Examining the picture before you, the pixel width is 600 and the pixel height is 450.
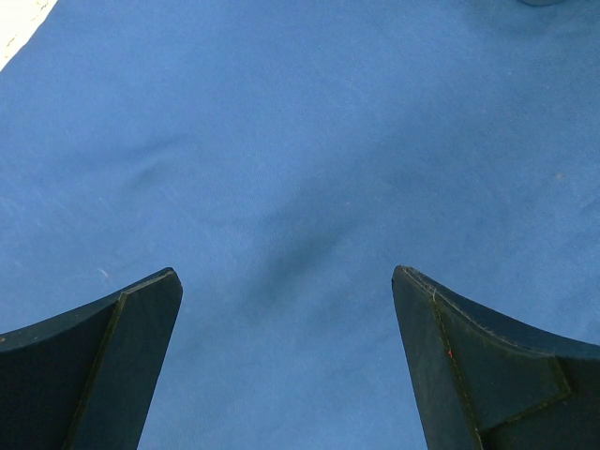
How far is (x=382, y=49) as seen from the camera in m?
0.210

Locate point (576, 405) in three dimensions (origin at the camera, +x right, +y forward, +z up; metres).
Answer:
(0.041, 0.054, -0.026)

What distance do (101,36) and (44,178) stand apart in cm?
10.7

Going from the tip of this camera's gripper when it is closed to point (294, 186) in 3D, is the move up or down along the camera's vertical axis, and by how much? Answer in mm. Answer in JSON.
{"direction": "up", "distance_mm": 46}

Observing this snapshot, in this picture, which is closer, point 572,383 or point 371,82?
point 572,383

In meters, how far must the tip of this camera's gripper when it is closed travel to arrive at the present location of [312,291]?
0.087

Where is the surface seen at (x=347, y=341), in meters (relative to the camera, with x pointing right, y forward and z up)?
(0.028, 0.232, -0.071)

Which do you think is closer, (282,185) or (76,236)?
(282,185)

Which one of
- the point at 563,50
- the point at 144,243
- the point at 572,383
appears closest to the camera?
the point at 572,383

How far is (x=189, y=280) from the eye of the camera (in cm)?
24.8

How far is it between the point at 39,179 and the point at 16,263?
2.70 inches

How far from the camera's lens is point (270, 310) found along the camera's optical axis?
0.787 ft

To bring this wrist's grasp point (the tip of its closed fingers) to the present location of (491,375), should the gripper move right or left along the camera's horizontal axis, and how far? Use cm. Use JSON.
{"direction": "right", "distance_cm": 4.5}

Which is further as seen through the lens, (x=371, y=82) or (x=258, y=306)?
(x=258, y=306)

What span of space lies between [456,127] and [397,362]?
0.473 feet

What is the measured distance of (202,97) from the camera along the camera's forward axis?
23.3cm

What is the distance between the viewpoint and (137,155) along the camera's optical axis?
246 mm

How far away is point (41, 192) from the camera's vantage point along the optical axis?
0.263 m

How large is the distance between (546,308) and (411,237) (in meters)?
0.085

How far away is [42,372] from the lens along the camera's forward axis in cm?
7.0

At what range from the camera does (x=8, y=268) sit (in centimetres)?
27.6

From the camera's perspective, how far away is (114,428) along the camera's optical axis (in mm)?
96

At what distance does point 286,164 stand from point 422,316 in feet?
0.458

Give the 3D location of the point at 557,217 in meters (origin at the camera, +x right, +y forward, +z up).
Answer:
(0.140, 0.201, 0.007)

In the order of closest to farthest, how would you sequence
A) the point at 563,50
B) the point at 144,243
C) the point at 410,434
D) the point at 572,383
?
1. the point at 572,383
2. the point at 563,50
3. the point at 410,434
4. the point at 144,243

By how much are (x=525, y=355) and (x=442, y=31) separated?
0.644 feet

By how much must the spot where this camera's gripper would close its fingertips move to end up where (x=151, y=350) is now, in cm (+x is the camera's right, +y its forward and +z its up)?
(-4.3, -2.9, -2.1)
